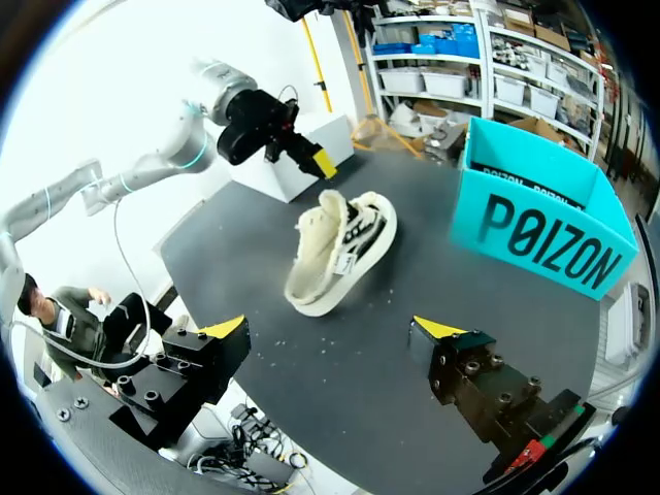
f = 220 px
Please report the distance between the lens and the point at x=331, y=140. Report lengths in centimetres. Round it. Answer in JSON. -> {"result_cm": 57}
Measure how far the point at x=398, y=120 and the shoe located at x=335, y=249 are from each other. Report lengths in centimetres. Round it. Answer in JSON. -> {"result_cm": 250}
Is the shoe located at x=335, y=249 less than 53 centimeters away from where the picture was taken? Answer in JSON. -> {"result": true}
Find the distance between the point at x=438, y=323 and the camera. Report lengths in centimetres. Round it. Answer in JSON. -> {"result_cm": 27}
